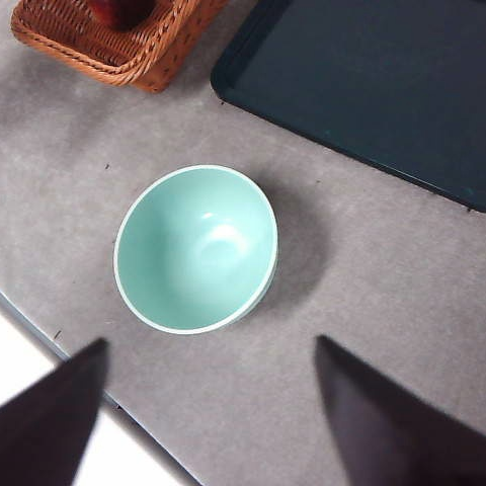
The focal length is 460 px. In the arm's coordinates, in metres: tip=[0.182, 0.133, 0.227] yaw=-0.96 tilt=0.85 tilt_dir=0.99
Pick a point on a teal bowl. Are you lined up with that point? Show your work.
Teal bowl: at (195, 252)
Where the gripper would land if lowered vertically: (329, 403)
Offset right in the picture ≈ -0.094 m
Offset up in the picture ≈ 0.116 m
Picture right, in the arm's axes = (cos(yaw), sin(yaw)) = (cos(-0.96), sin(-0.96)) = (0.574, -0.819)
Picture up, in the arm's axes = (-sin(yaw), cos(yaw)) = (0.819, 0.574)
Move = offset right * picture right + offset up * picture up = -0.094 * (0.574, -0.819) + 0.116 * (0.819, 0.574) = (0.041, 0.144) m
Goal = tip + move = (0.182, 0.133) + (0.041, 0.144) = (0.223, 0.277) m
Length of the move = sqrt(0.041^2 + 0.144^2) = 0.150 m
Lined up (within 0.02 m)? 0.150 >= 0.02, so no
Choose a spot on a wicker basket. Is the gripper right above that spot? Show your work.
Wicker basket: at (144, 58)
Where the gripper would land if lowered vertically: (329, 403)
Offset right in the picture ≈ -0.111 m
Offset up in the picture ≈ 0.261 m
Picture right, in the arm's axes = (cos(yaw), sin(yaw)) = (cos(-0.96), sin(-0.96)) = (0.574, -0.819)
Picture up, in the arm's axes = (-sin(yaw), cos(yaw)) = (0.819, 0.574)
Move = offset right * picture right + offset up * picture up = -0.111 * (0.574, -0.819) + 0.261 * (0.819, 0.574) = (0.150, 0.241) m
Goal = tip + move = (0.182, 0.133) + (0.150, 0.241) = (0.332, 0.374) m
Length of the move = sqrt(0.150^2 + 0.241^2) = 0.284 m
Lined up (within 0.02 m)? 0.284 >= 0.02, so no
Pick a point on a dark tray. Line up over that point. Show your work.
Dark tray: at (409, 86)
Where the gripper would land if lowered vertically: (329, 403)
Offset right in the picture ≈ 0.081 m
Offset up in the picture ≈ 0.223 m
Picture right, in the arm's axes = (cos(yaw), sin(yaw)) = (cos(-0.96), sin(-0.96)) = (0.574, -0.819)
Picture up, in the arm's axes = (-sin(yaw), cos(yaw)) = (0.819, 0.574)
Move = offset right * picture right + offset up * picture up = 0.081 * (0.574, -0.819) + 0.223 * (0.819, 0.574) = (0.229, 0.062) m
Goal = tip + move = (0.182, 0.133) + (0.229, 0.062) = (0.411, 0.195) m
Length of the move = sqrt(0.229^2 + 0.062^2) = 0.237 m
Lined up to begin with (within 0.02 m)? 0.237 >= 0.02, so no
